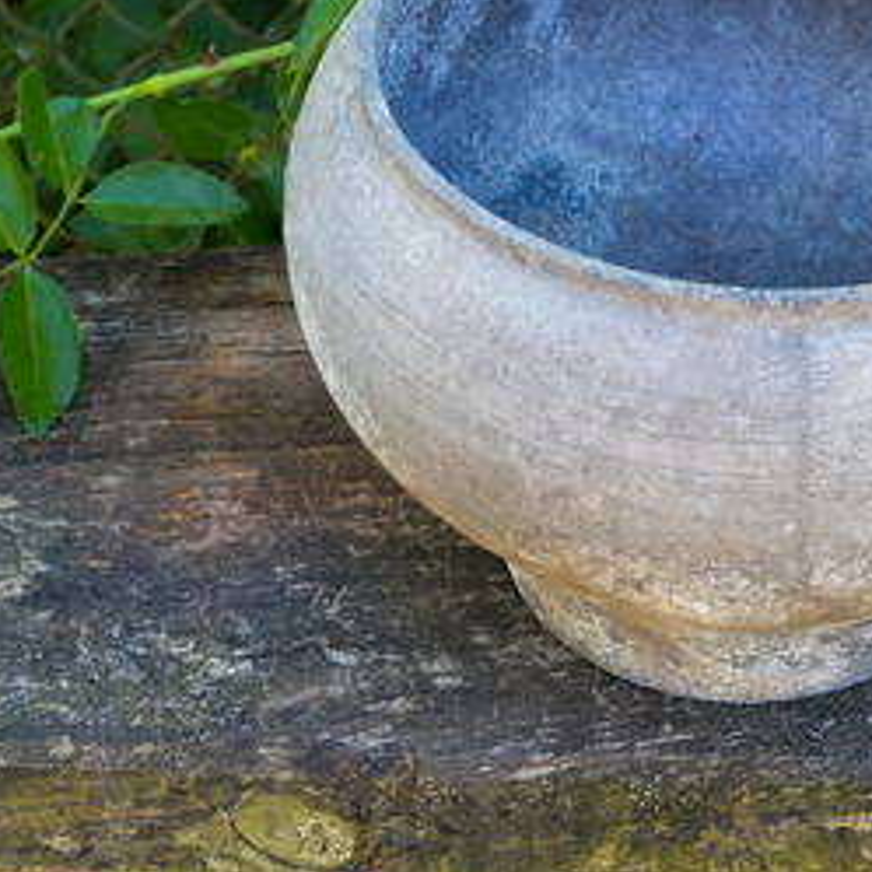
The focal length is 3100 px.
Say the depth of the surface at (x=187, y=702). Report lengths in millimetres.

854

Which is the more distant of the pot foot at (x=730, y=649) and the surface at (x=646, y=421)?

pot foot at (x=730, y=649)

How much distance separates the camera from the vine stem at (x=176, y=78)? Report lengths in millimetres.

956

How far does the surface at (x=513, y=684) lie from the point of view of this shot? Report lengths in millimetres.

864

